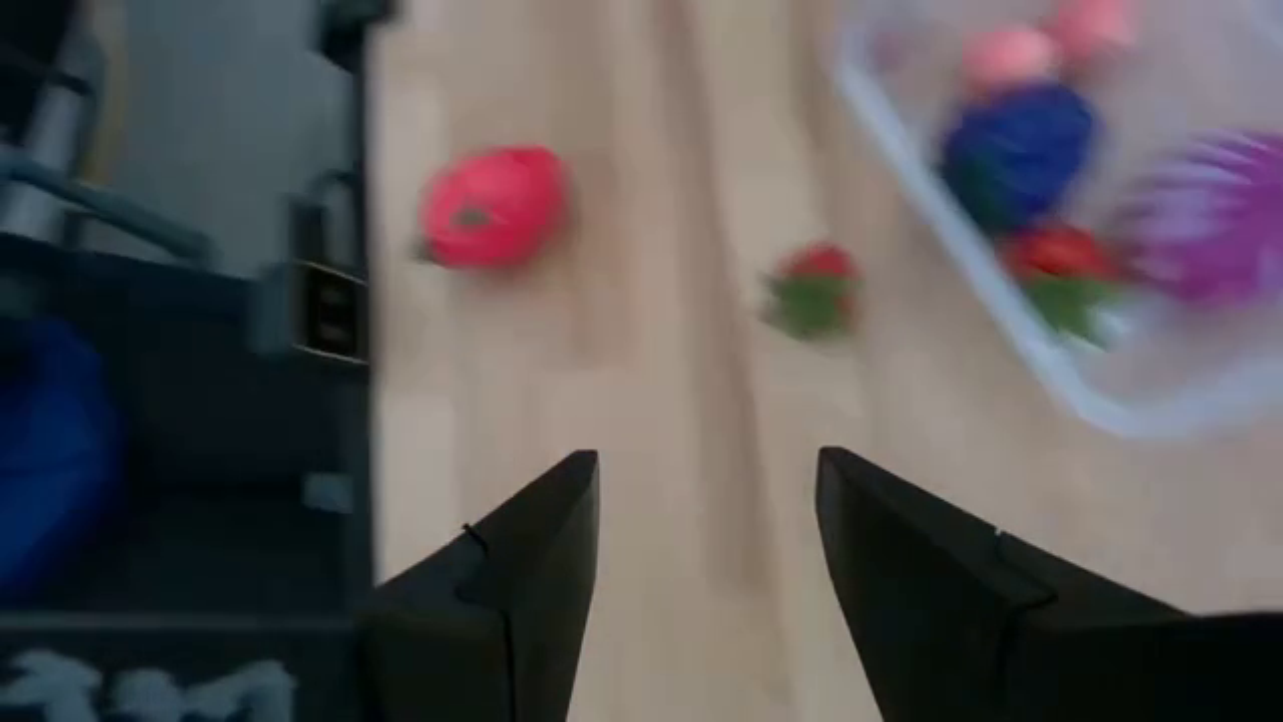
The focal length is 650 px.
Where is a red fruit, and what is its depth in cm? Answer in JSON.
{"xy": [492, 207], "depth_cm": 27.0}
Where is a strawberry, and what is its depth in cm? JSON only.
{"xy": [812, 285], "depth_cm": 23.2}
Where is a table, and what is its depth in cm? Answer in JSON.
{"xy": [702, 466], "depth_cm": 26.5}
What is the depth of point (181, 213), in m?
1.621
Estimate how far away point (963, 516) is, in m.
0.078
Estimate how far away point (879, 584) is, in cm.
8.2
